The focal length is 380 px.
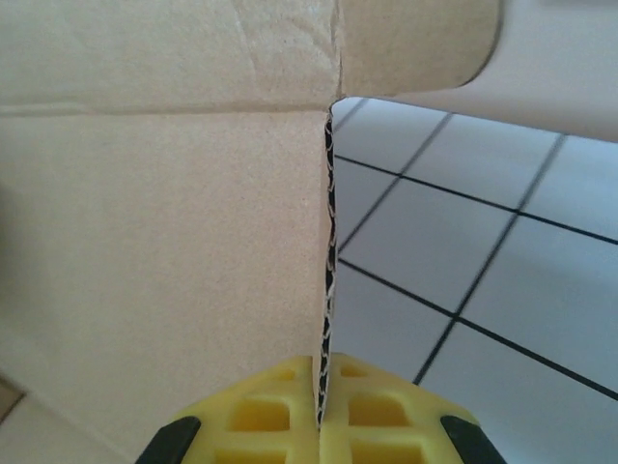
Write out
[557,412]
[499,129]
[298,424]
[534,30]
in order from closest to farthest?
[298,424] < [557,412] < [534,30] < [499,129]

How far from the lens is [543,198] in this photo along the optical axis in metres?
0.282

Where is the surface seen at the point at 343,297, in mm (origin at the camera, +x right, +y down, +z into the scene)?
(25, 44, 275)

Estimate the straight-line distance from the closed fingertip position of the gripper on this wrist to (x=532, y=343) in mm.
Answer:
184

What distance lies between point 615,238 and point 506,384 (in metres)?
0.127

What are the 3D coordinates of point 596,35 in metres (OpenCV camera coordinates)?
(0.205, -0.143, 0.270)

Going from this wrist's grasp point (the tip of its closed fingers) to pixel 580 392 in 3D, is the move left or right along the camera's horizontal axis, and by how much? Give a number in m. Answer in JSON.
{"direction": "right", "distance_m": 0.142}

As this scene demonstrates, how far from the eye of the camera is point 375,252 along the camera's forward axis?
0.960 feet

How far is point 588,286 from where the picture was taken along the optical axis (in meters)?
0.233

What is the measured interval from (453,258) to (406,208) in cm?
6.1

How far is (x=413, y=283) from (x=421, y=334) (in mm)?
38

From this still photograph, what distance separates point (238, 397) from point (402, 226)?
25.0 cm

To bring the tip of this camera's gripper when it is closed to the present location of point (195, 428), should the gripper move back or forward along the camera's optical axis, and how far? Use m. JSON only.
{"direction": "back", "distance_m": 0.033}

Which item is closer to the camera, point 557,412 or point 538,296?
point 557,412

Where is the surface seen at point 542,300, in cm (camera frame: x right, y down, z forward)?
(14.6, 4.0, 23.6)

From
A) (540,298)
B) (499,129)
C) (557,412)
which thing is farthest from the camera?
(499,129)

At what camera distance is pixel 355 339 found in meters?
0.252

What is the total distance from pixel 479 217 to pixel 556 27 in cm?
15.2

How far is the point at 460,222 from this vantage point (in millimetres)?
289

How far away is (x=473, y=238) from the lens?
27.7cm

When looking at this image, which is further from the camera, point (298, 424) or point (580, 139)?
point (580, 139)

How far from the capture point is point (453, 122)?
36.4 centimetres

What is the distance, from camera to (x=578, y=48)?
0.282 metres

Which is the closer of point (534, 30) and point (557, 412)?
point (557, 412)

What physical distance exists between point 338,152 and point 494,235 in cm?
17.2

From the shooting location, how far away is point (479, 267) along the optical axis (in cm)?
26.1

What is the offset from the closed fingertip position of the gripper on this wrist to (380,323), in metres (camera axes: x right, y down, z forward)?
(0.046, 0.024, 0.162)
